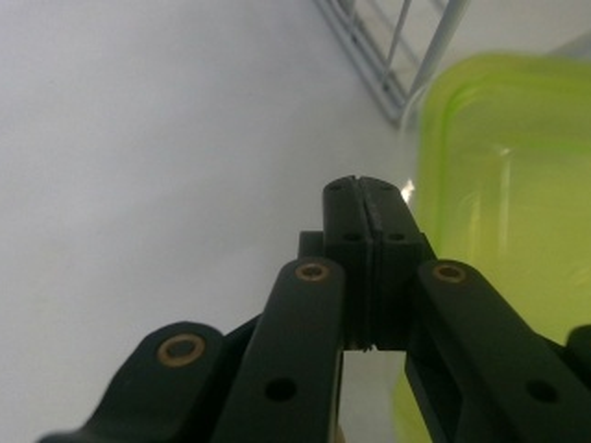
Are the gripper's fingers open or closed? Closed, or very nearly
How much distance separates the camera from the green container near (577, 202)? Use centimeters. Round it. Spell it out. fifteen centimetres
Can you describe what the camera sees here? A black gripper reaches in from the bottom of the view over a plain, pale surface. On the right is a translucent yellow-green plastic item, and part of a light-coloured wire rack shows at the top.
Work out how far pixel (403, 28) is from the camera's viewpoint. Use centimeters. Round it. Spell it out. fifteen centimetres
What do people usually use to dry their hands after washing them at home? A towel
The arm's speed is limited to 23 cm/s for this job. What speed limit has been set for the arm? The arm's speed limit is 23 cm/s.
